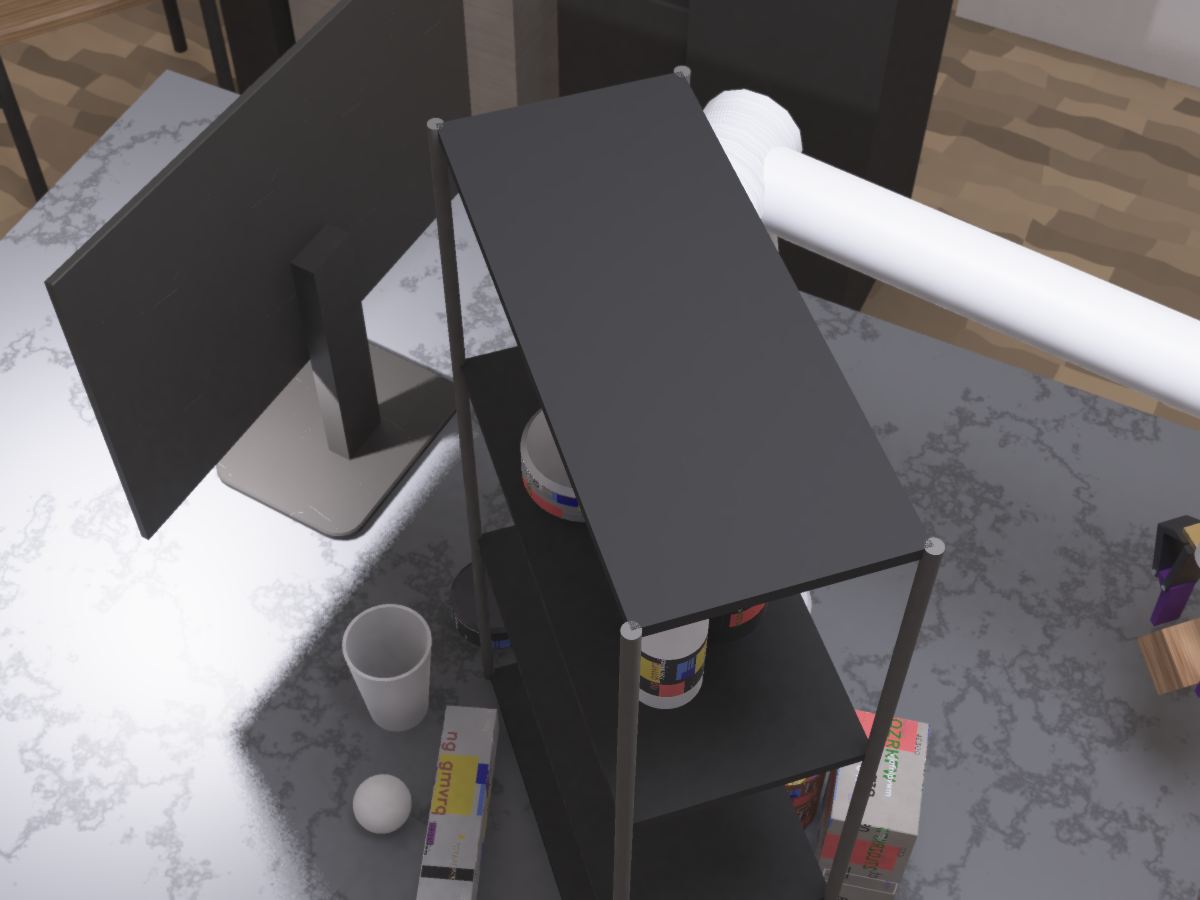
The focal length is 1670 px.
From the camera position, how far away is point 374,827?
1.403 metres

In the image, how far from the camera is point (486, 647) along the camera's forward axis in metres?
1.475

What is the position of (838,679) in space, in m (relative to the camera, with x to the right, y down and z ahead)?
(0.145, 0.140, 1.018)

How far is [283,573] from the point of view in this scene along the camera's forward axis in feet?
5.215

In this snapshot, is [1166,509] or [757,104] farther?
[1166,509]

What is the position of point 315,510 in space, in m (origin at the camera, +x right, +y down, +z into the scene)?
(-0.276, 0.059, 1.621)

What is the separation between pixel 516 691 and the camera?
150.4cm

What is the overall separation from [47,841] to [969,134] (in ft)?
8.042

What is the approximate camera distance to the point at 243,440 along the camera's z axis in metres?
1.672

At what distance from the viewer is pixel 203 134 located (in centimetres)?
127.0

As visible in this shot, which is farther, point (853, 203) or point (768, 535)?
point (853, 203)

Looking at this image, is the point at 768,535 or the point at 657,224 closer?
the point at 768,535

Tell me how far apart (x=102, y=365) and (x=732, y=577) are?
0.654 metres

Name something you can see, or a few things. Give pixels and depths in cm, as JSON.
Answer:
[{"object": "box", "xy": [882, 813], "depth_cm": 126.7}, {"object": "monitor", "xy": [276, 281], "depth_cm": 144.5}]

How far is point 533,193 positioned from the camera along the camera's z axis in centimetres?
96.0

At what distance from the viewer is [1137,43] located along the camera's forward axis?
340.0 centimetres

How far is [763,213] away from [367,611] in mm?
531

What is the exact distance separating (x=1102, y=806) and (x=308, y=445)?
2.692 feet
